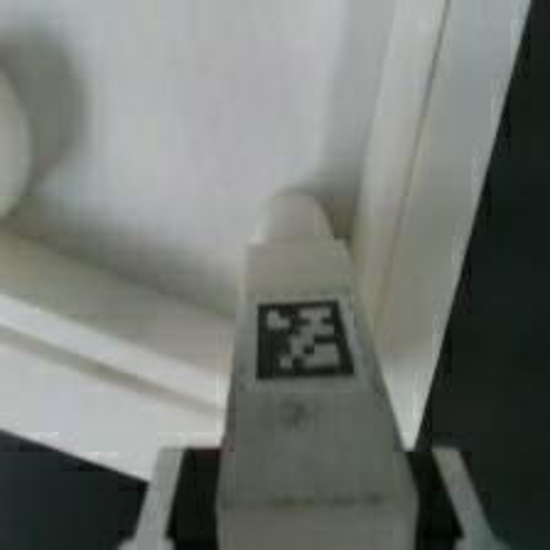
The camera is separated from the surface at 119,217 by 5.8in.
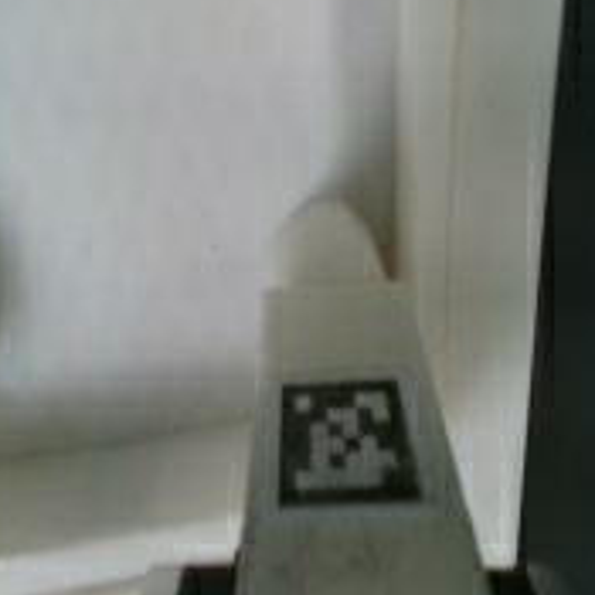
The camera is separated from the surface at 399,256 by 5.5in.
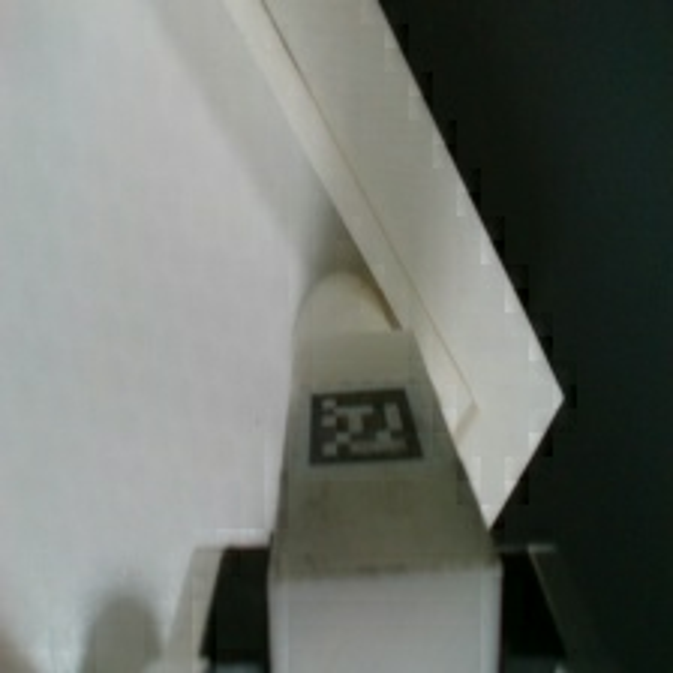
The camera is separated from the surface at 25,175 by 5.3in.
